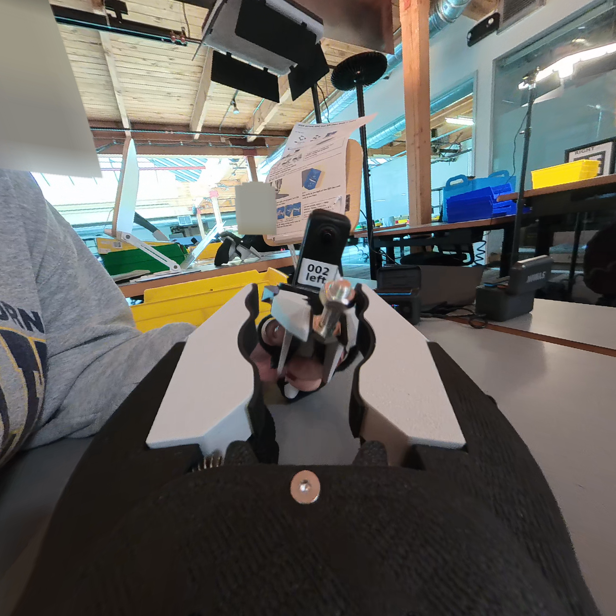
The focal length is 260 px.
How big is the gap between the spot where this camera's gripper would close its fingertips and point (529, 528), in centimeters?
12.6

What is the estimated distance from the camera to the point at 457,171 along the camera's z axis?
3.78 metres

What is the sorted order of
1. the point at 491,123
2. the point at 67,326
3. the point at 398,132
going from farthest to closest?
the point at 398,132 > the point at 491,123 > the point at 67,326

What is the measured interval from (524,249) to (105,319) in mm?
2735

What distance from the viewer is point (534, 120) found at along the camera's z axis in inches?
108.55

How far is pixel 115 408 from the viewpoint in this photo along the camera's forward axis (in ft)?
0.86

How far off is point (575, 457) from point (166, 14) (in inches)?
188.07

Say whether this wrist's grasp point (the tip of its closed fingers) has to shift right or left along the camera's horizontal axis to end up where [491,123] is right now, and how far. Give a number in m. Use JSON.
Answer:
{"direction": "right", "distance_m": 2.165}

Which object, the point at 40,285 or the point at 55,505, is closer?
the point at 55,505

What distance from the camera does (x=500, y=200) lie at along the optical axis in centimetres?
137.1

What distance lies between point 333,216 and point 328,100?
527.1 centimetres

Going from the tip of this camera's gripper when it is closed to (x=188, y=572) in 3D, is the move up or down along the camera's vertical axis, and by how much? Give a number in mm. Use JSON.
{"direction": "down", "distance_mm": 54}

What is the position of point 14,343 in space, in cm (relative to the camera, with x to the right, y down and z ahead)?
(-23.9, 2.9, 21.1)

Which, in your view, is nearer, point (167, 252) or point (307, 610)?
point (307, 610)

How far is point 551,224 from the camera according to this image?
1473 millimetres

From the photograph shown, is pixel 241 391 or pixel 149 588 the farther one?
pixel 241 391

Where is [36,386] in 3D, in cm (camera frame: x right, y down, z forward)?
(-23.9, 6.9, 22.7)

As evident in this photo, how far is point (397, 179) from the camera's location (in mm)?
4283

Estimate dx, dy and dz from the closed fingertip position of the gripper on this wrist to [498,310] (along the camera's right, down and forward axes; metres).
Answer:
(0.282, 0.017, 0.230)

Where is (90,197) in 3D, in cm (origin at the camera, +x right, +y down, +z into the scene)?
(-419.5, -212.7, 498.8)

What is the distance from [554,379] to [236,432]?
31.6 cm

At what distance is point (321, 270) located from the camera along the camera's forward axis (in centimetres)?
28.1

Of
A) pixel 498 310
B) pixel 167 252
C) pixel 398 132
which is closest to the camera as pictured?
pixel 498 310

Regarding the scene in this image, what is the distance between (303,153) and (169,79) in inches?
199.70

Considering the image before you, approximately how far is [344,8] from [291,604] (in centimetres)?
341.3

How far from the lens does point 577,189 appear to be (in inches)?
45.51

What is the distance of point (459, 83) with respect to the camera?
3.24 meters
